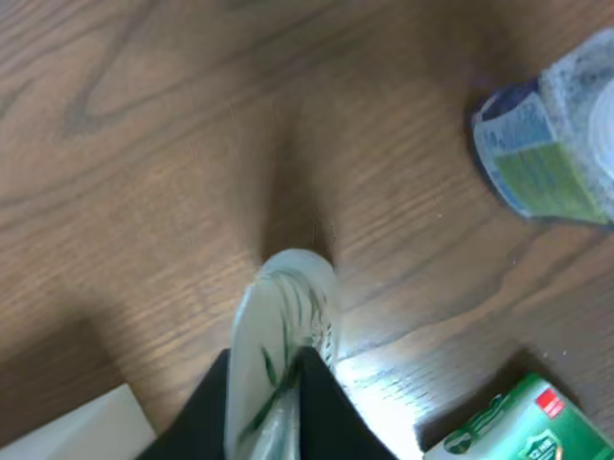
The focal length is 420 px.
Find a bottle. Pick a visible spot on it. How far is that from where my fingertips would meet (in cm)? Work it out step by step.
Where the fingertips would meet: at (266, 380), depth: about 9.5 cm
Bottle: at (576, 129), depth: about 14.5 cm
Ahead = object depth - fingertip depth = 14.5 - 9.5 = 5.0 cm
Right of the fingertips: about 10.9 cm
Down from the fingertips: about -7.0 cm
Distance = sqrt(ahead^2 + right^2 + down^2) = sqrt(5.0^2 + 10.9^2 + (-7.0)^2) = 13.9 cm
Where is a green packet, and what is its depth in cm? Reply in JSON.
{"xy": [531, 427], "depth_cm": 22.2}
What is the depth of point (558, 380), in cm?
24.6
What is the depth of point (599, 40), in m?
0.146
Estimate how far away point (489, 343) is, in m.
0.250
